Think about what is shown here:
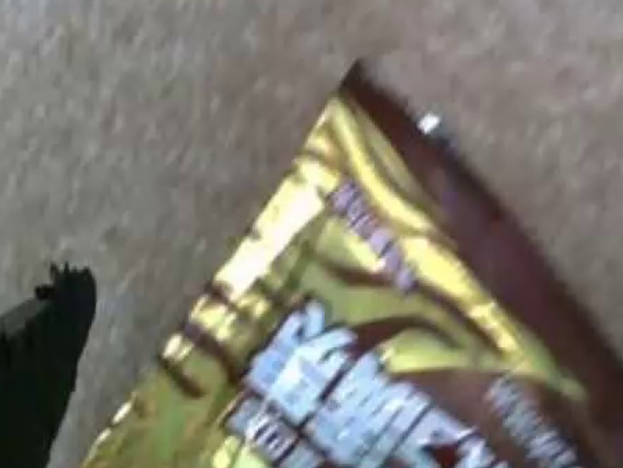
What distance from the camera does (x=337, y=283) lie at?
4.96 inches

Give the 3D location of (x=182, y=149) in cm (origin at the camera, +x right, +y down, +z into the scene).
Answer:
(-2.7, -1.3, 14.6)

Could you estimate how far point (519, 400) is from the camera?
0.123 metres

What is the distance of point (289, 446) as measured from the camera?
4.92 inches

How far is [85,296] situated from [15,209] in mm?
34

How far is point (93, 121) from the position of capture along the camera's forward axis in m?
0.147

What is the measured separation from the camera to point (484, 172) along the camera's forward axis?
14.6cm

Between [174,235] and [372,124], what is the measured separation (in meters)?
0.046

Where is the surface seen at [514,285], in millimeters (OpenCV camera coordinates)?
(37, 7, 125)

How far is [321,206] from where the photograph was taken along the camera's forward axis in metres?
0.126

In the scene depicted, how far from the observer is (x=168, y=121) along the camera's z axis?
0.147 metres

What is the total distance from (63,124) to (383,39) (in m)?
0.070

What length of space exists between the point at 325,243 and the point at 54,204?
0.059 m

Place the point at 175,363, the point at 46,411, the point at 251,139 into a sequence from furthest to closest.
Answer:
the point at 251,139
the point at 175,363
the point at 46,411

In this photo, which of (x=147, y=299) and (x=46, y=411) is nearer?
(x=46, y=411)

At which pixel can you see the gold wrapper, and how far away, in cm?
(326, 460), 12.4 cm

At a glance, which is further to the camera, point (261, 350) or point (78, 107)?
point (78, 107)

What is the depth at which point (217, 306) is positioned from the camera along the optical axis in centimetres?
12.6
